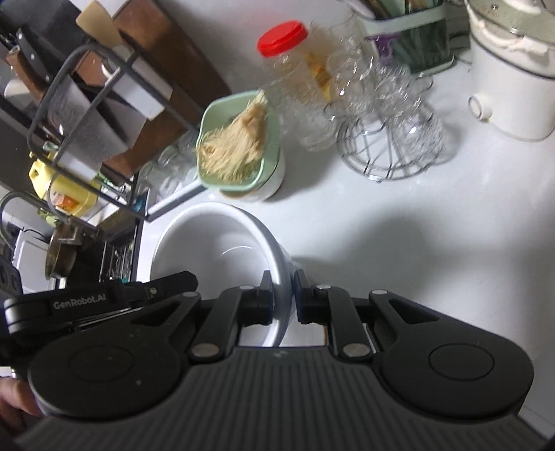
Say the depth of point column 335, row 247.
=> 331 millimetres.
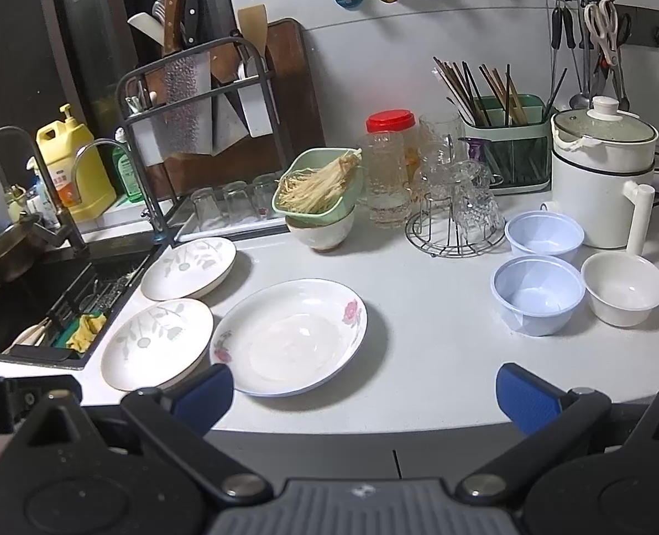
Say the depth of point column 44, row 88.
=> 917 millimetres.
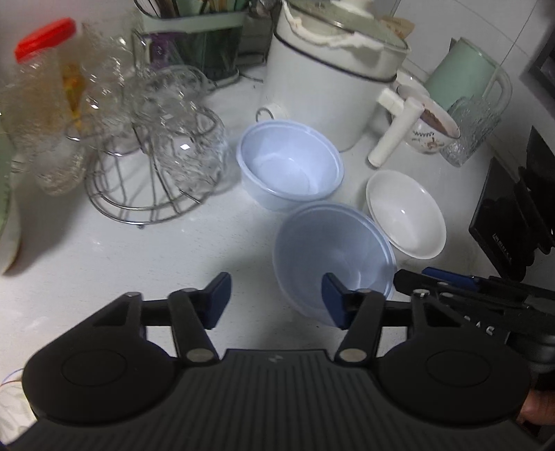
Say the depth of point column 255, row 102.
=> 381 millimetres.
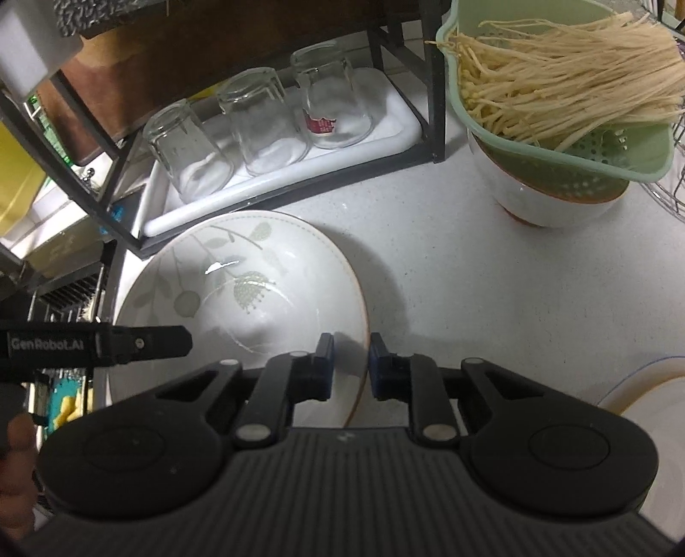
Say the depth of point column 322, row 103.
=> 243 millimetres.
